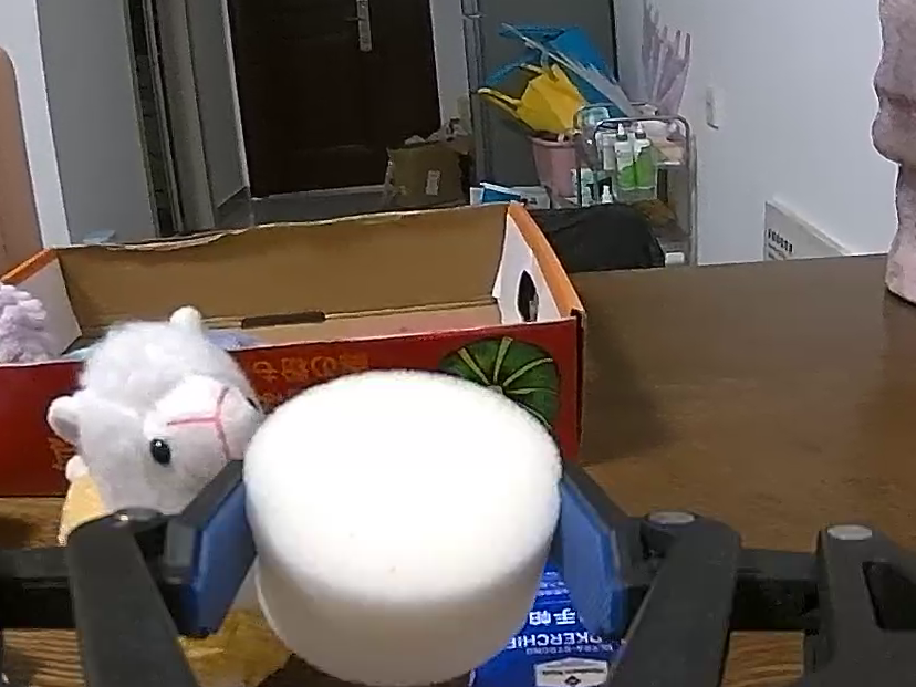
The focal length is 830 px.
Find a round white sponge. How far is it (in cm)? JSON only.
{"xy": [399, 492], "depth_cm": 11.7}
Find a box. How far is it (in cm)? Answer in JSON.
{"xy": [467, 292], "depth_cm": 54.7}
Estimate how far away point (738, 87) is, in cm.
153.2
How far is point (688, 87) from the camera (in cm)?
190.9
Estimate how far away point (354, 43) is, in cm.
458.2
